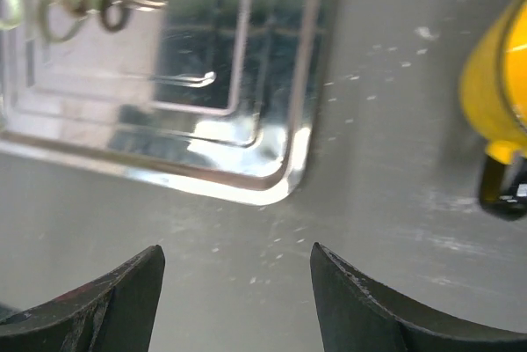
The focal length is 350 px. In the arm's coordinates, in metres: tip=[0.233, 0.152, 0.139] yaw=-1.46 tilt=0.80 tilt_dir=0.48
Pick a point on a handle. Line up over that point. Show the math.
Handle: at (506, 204)
Where the gripper would land: (297, 209)
Offset right in the picture ~ 0.115 m
Offset up in the picture ~ 0.018 m
Picture right, in the arm's axes = (cos(yaw), sin(yaw)) = (cos(-1.46), sin(-1.46)) = (0.111, -0.994)
Picture up, in the arm's axes = (-sin(yaw), cos(yaw)) = (0.994, 0.111)
Move = offset right * picture right + offset up * picture up = 0.115 * (0.111, -0.994) + 0.018 * (0.994, 0.111) = (0.031, -0.112) m
Target = tip + move = (0.233, 0.152) + (0.031, -0.112) = (0.264, 0.040) m
Distance to move = sqrt(0.031**2 + (-0.112)**2) = 0.116 m
Already lined up (within 0.02 m)? 0.116 >= 0.02, so no
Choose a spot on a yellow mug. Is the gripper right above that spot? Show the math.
Yellow mug: at (494, 75)
Where the gripper would land: (297, 209)
Offset right in the picture ~ 0.101 m
Offset up in the picture ~ 0.077 m
Picture right, in the arm's axes = (cos(yaw), sin(yaw)) = (cos(-1.46), sin(-1.46)) = (0.111, -0.994)
Picture up, in the arm's axes = (-sin(yaw), cos(yaw)) = (0.994, 0.111)
Move = offset right * picture right + offset up * picture up = 0.101 * (0.111, -0.994) + 0.077 * (0.994, 0.111) = (0.088, -0.092) m
Target = tip + move = (0.233, 0.152) + (0.088, -0.092) = (0.321, 0.060) m
Distance to move = sqrt(0.088**2 + (-0.092)**2) = 0.127 m
Lined up (within 0.02 m)? 0.127 >= 0.02, so no
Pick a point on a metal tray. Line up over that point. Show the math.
Metal tray: at (194, 100)
Where the gripper would land: (297, 209)
Offset right in the picture ~ -0.087 m
Offset up in the picture ~ 0.085 m
Picture right, in the arm's axes = (cos(yaw), sin(yaw)) = (cos(-1.46), sin(-1.46)) = (0.111, -0.994)
Picture up, in the arm's axes = (-sin(yaw), cos(yaw)) = (0.994, 0.111)
Move = offset right * picture right + offset up * picture up = -0.087 * (0.111, -0.994) + 0.085 * (0.994, 0.111) = (0.075, 0.096) m
Target = tip + move = (0.233, 0.152) + (0.075, 0.096) = (0.308, 0.248) m
Distance to move = sqrt(0.075**2 + 0.096**2) = 0.122 m
Already lined up (within 0.02 m)? 0.122 >= 0.02, so no
